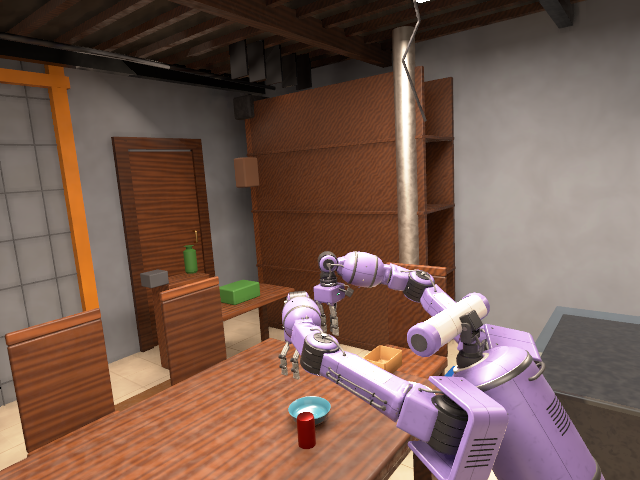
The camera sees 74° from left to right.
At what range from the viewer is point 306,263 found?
4.46 metres

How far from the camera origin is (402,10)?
340.8 cm

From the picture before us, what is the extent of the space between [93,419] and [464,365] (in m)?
2.14

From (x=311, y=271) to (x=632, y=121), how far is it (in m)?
3.00

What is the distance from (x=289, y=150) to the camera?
14.195 feet

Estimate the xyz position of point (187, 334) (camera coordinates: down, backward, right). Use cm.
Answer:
(60.7, -272.2, -85.1)

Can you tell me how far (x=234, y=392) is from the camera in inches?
77.25

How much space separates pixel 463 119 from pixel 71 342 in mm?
3592

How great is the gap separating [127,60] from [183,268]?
2.21 m

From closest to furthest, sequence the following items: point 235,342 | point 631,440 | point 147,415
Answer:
point 147,415, point 631,440, point 235,342

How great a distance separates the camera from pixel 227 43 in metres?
3.65

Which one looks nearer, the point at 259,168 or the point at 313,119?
the point at 313,119

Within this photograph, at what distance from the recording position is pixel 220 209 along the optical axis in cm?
524.4

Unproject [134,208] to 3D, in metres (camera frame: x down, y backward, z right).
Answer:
(-0.320, -4.309, -1.886)

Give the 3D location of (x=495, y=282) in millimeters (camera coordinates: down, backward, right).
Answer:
(406, -4047, 1676)

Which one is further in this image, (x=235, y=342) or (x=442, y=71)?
(x=235, y=342)

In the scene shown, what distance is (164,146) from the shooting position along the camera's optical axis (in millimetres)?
4541

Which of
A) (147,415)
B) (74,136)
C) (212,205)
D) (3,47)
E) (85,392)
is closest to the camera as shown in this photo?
(147,415)

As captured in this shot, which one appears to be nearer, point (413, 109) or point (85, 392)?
point (85, 392)

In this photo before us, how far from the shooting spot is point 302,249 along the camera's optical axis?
446.6cm

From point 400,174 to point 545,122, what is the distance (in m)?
1.31

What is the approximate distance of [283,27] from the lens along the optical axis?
303.9 centimetres

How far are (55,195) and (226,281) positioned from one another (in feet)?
7.18
